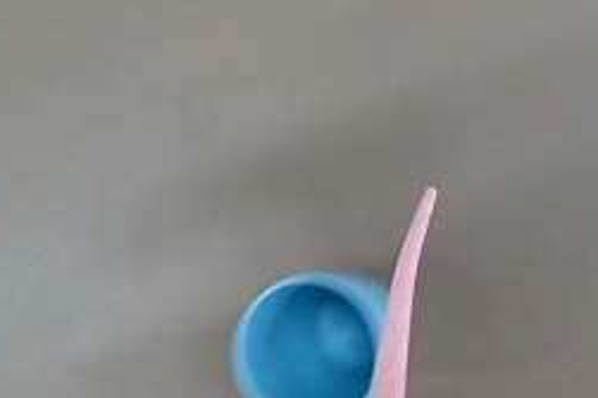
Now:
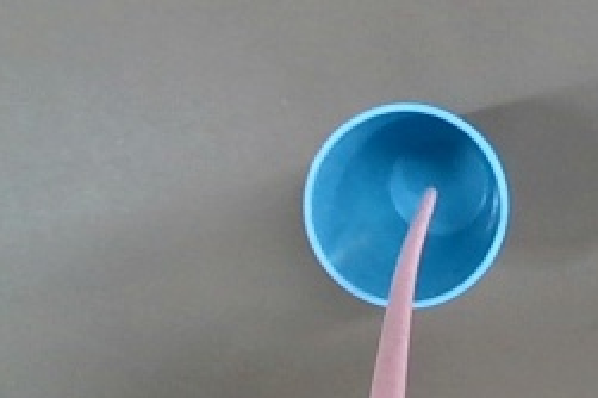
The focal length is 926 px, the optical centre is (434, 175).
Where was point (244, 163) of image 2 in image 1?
[203, 311]
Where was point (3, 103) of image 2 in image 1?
[17, 264]
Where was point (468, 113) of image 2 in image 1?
[376, 270]
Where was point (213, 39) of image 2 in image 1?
[180, 213]
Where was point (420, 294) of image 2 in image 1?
out of view
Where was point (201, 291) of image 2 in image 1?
out of view
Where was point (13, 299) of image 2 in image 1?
out of view
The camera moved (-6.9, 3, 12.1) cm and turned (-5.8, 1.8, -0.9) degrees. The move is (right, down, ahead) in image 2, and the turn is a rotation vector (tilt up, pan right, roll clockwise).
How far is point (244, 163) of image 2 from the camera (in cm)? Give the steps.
In image 1: (203, 311)
Lens distortion: small
Without the rotation = (203, 311) rotated by (5.8, -1.8, 0.9) degrees = (173, 213)
Shift in x = 173 − 244 = -71 px
Pixels from centre = 173 − 434 = -261 px
Depth = (focal length × move right − pixels from centre × move ahead) ÷ shift = (926 × (-6.9) − (-261) × 12.1) ÷ (-71) = (-6389.4 − (-3158.1)) ÷ (-71) = -3231.3 ÷ (-71) = 45.5 cm
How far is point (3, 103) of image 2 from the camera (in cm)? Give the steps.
In image 1: (17, 264)
Lens distortion: small
Without the rotation = (17, 264) rotated by (5.8, -1.8, 0.9) degrees = (-17, 164)
Shift in y = 164 − 103 = 61 px
Pixels from centre = 164 − 175 = -11 px
Depth = (focal length × move down − pixels from centre × move ahead) ÷ shift = (926 × 3 − (-11) × 12.1) ÷ 61 = (2778 − (-133.1)) ÷ 61 = 2911.1 ÷ 61 = 47.7 cm
